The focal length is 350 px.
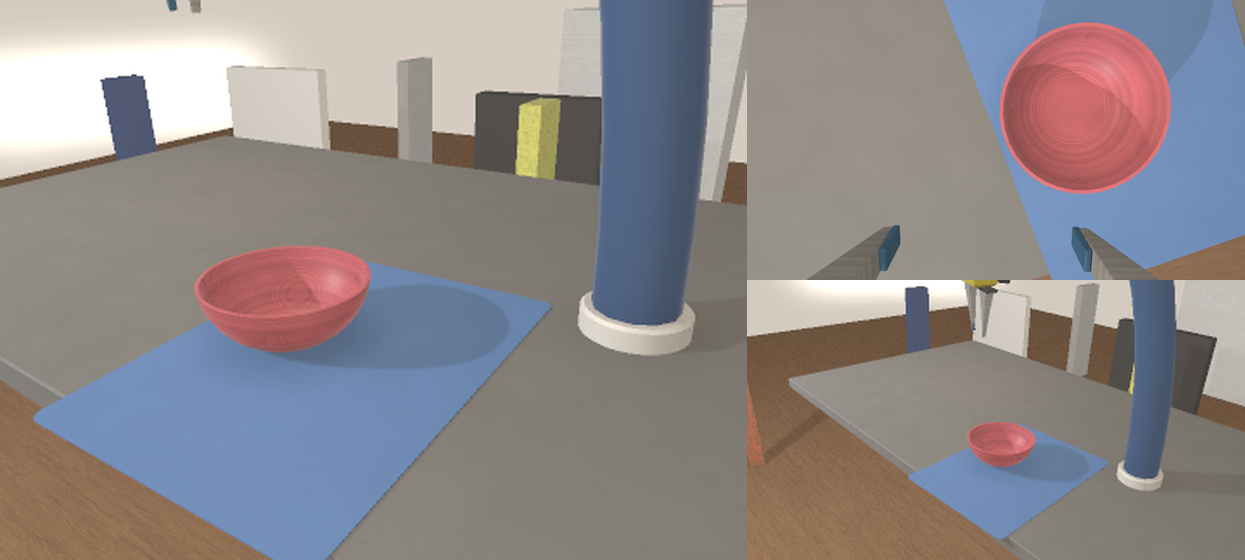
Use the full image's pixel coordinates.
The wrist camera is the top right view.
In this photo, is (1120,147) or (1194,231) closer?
(1120,147)

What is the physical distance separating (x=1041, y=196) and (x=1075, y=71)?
0.131 metres

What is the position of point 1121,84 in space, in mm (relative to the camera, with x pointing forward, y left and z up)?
(337, -119, 53)

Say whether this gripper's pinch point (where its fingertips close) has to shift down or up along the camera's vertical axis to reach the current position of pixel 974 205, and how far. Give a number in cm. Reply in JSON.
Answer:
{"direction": "down", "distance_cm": 4.1}

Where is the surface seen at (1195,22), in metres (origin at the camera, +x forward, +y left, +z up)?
(0.342, -0.193, 0.114)

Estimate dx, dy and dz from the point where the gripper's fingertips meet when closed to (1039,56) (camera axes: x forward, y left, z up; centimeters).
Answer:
(22.1, -4.3, 10.3)

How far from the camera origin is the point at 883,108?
357mm

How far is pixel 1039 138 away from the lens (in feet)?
1.145

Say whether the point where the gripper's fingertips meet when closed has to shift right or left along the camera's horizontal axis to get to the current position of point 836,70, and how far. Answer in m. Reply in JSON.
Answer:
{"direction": "left", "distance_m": 0.157}

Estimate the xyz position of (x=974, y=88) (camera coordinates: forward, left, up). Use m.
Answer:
(0.353, 0.022, 0.052)

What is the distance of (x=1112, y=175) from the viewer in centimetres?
32.2

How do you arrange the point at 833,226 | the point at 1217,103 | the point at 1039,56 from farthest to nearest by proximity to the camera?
the point at 833,226, the point at 1217,103, the point at 1039,56

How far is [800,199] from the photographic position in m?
0.371

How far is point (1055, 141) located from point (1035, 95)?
0.050 metres

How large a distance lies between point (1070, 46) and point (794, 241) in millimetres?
347

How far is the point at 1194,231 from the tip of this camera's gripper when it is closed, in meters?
0.347

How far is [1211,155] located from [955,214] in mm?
269

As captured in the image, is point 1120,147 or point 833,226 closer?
point 1120,147

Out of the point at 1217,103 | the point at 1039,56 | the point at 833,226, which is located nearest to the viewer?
the point at 1039,56

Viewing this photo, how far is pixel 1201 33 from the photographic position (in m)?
0.343

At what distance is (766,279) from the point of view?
0.383m

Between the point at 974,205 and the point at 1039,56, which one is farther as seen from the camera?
the point at 974,205

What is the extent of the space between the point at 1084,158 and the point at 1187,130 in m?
0.109

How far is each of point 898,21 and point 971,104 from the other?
108 mm

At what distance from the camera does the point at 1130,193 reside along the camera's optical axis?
36.5 cm

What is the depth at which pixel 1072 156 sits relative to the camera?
349mm

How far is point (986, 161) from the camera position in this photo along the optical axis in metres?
0.363
